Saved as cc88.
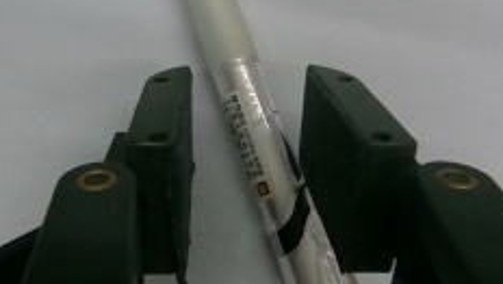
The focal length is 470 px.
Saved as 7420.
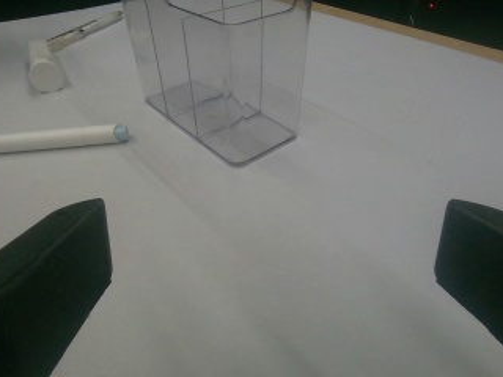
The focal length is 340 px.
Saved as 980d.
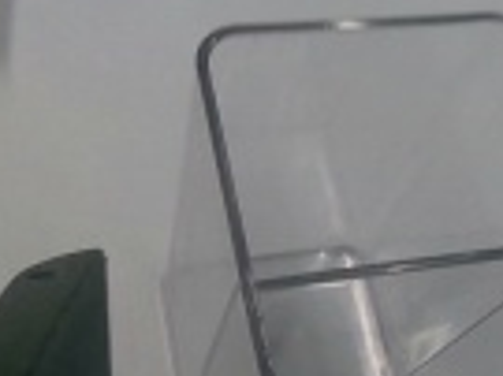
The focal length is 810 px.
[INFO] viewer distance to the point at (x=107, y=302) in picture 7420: 14.7 cm
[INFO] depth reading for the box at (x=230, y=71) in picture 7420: 17.6 cm
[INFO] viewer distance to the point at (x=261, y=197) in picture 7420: 20.0 cm
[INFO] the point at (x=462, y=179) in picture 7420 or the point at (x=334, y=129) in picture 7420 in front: the point at (x=462, y=179) in picture 7420
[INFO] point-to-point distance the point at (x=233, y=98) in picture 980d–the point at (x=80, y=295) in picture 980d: 6.8 cm
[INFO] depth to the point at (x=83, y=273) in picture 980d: 9.0 cm
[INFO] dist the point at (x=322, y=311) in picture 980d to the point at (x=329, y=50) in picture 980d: 10.2 cm
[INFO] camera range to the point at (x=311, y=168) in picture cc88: 9.5 cm
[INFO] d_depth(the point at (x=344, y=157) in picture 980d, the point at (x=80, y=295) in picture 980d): 8.8 cm
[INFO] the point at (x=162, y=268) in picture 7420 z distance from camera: 16.2 cm
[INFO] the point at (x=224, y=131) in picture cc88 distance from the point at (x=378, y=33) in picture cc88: 4.9 cm
